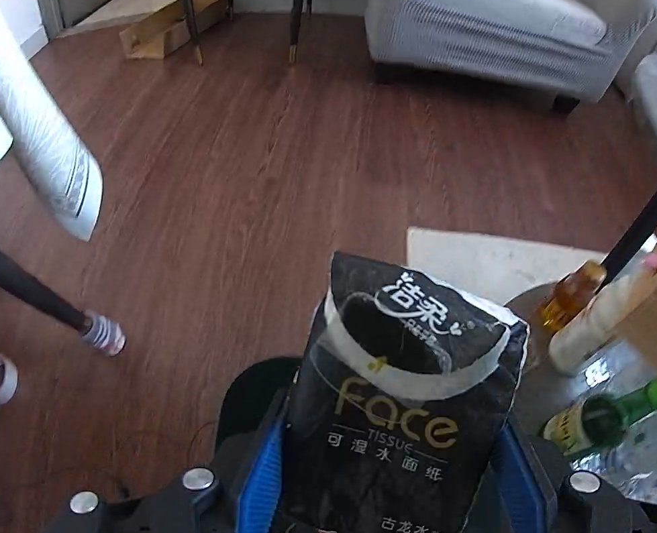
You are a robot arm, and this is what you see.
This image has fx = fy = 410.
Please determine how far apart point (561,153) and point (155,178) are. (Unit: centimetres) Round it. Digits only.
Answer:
102
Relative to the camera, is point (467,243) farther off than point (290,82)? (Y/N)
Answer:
N
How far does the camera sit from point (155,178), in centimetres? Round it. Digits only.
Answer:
85
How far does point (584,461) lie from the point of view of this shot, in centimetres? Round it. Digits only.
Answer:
39
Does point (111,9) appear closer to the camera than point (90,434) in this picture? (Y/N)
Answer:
N
